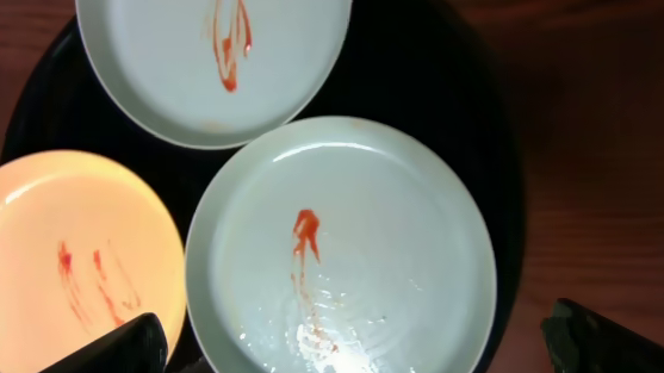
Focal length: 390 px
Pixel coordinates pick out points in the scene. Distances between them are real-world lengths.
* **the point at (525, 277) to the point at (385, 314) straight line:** 8.4 cm
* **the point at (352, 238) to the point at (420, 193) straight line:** 5.0 cm
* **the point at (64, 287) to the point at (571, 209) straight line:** 33.6 cm
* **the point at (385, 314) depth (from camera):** 23.0 cm
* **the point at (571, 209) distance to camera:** 21.3 cm
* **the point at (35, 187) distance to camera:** 28.1 cm
